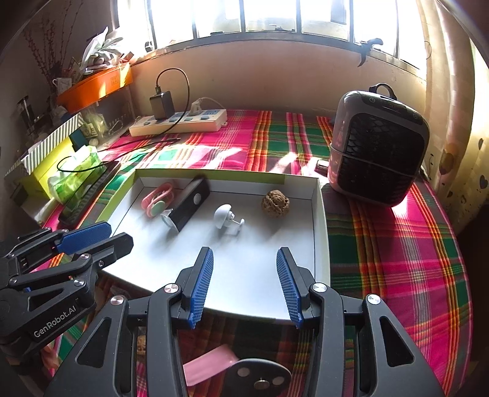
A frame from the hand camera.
Prompt: Up or down in the image: which way must the white hook move to reach the small heater?
Options: down | up
Response: up

Prompt: To reach the walnut, does the small heater need to go left or right, judging by the image?
Options: right | left
Response: left

Prompt: Left or right: which way does the pink clip travel to reach the walnut in this shot?
Options: right | left
Response: right

Prompt: Reply with right or left: which side of the small heater is the black bar-shaped light on in the image?
Options: right | left
Response: left

Prompt: Vertically in the frame, which direction is the black bar-shaped light from the small heater: down or up?
Options: down | up
Response: down

Prompt: Which side of the image would the small heater move toward on its way to the white hook, the left or the right?
Options: right | left
Response: left

Prompt: Would a finger opening of 7 cm be too small for the walnut?
Options: No | Yes
Response: No

